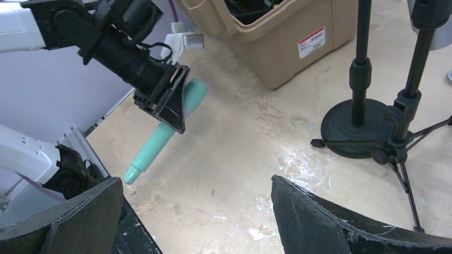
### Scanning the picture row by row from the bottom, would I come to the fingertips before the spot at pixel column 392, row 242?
No

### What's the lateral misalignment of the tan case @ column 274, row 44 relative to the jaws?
Right: 5.2 inches

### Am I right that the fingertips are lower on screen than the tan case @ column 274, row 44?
Yes

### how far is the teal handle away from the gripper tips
About 14.3 inches

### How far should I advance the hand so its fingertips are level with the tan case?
About 13.9 inches

